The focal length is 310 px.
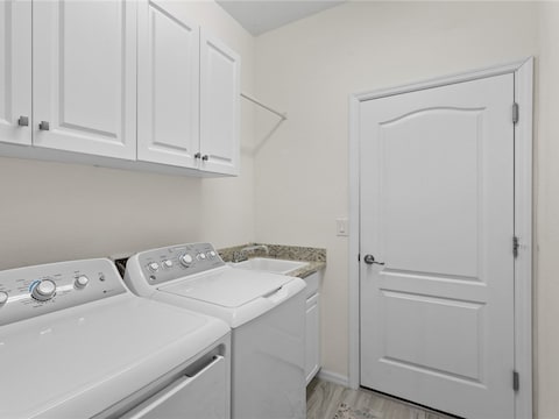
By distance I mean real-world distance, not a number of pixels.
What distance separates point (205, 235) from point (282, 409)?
3.69 feet

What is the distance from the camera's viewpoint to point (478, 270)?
6.41 ft

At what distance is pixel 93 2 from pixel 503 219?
2.22m

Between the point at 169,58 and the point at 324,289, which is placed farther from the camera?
the point at 324,289

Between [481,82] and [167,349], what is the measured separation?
84.6 inches

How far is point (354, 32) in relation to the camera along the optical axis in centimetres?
226

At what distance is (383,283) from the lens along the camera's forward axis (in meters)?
2.16

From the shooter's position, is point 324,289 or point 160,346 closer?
point 160,346

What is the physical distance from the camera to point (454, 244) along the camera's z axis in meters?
1.99

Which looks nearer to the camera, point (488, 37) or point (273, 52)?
point (488, 37)

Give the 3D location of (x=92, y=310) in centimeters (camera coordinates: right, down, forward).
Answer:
(-64, 35, 98)

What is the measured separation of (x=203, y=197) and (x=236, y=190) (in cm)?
40

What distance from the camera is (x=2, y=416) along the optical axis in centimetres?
48

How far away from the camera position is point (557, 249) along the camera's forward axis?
1.32m

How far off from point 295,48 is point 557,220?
6.46 ft

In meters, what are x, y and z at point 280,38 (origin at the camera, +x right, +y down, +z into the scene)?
(-0.01, -1.39, 2.52)

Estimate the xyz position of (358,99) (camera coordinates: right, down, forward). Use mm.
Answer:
(528, -765, 2224)

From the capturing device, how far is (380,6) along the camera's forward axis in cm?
218

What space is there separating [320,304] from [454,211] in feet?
3.51

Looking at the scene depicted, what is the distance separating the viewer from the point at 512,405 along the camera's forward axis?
188 centimetres

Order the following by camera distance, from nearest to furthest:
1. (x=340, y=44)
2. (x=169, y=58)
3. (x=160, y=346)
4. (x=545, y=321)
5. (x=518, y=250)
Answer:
(x=160, y=346), (x=169, y=58), (x=545, y=321), (x=518, y=250), (x=340, y=44)

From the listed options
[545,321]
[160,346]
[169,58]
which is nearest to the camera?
[160,346]

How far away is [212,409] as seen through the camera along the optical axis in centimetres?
89
